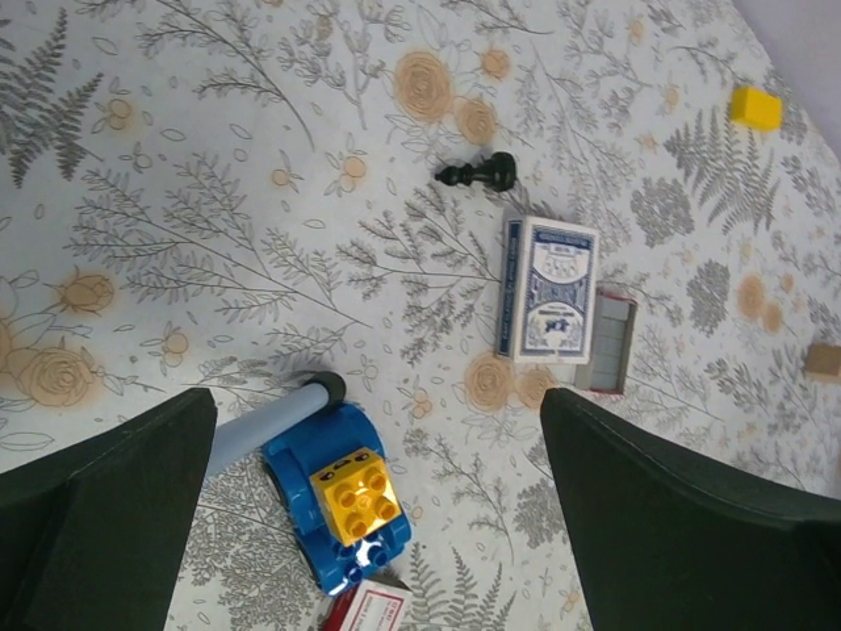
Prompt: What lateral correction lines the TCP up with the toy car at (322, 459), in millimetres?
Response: left 30 millimetres

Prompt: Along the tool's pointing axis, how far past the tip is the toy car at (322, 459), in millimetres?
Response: approx. 43 millimetres

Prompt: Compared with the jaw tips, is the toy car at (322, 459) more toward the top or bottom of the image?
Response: bottom

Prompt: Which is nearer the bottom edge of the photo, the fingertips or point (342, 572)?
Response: point (342, 572)

